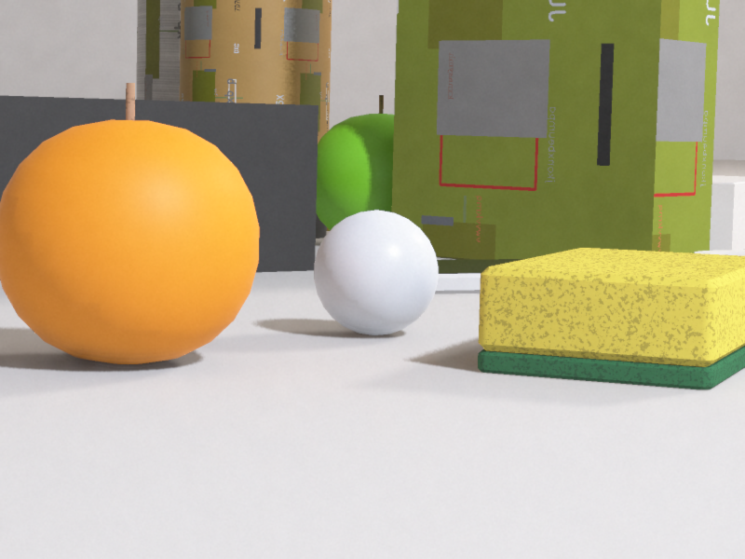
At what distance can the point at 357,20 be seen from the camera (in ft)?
12.858

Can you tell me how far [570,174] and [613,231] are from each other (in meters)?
0.036

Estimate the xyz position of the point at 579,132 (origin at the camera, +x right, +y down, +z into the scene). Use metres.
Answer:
(0.099, -0.070, 0.852)

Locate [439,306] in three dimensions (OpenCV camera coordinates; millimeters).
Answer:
(25, 10, 664)

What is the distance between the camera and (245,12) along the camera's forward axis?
0.998m

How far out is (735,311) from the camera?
1.607ft

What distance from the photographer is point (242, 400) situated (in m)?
0.432

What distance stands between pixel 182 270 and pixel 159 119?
1.017 ft

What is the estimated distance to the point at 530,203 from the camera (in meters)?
0.872

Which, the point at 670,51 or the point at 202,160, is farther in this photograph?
the point at 670,51

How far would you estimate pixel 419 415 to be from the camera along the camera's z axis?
415 millimetres

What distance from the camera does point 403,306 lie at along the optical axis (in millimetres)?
555

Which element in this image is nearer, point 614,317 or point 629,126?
point 614,317

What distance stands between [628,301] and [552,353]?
26 millimetres

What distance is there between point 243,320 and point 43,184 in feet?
0.491

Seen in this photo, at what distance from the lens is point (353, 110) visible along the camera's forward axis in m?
3.935

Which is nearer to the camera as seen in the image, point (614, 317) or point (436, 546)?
point (436, 546)

